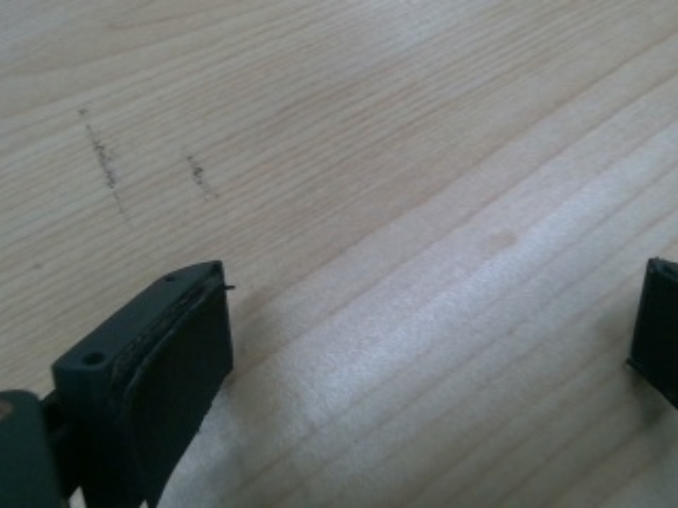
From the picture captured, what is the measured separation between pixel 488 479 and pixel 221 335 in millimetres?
60

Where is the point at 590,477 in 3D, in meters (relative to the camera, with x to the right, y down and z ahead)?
(0.050, 0.045, 0.087)

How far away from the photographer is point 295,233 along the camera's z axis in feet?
0.377

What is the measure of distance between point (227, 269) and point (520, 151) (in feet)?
0.260

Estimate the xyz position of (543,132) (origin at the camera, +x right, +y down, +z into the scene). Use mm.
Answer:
(53, -32, 115)

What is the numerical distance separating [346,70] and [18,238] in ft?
0.319

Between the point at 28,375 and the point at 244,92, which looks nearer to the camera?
the point at 28,375

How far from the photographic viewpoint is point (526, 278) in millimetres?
103

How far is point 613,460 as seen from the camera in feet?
0.287

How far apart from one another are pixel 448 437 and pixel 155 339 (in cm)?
6.1

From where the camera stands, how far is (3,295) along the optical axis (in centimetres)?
12.0

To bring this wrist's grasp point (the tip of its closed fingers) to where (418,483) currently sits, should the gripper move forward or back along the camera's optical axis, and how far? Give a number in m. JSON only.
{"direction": "back", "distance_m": 0.020}

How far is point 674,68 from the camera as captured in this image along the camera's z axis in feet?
0.382

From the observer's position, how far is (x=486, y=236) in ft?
0.353

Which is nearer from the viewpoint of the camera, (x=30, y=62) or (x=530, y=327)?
(x=530, y=327)

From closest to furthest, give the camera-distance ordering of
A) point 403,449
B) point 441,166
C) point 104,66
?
point 403,449 → point 441,166 → point 104,66

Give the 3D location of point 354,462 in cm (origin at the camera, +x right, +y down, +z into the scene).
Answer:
(0.3, 4.3, 9.5)

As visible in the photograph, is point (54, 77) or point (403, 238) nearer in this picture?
point (403, 238)

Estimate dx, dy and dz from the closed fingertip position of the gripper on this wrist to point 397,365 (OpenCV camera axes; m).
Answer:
(-0.007, 0.017, -0.012)

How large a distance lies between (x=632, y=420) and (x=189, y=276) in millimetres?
92

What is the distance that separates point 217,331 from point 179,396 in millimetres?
15

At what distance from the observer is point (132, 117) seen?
5.31 inches

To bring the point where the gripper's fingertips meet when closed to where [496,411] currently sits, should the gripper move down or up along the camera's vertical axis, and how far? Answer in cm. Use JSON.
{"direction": "down", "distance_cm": 2.6}

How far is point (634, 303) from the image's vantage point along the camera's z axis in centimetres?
9.7

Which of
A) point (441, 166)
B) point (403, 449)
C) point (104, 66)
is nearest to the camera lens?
point (403, 449)

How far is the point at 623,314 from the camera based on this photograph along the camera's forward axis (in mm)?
97

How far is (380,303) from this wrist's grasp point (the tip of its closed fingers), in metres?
0.013
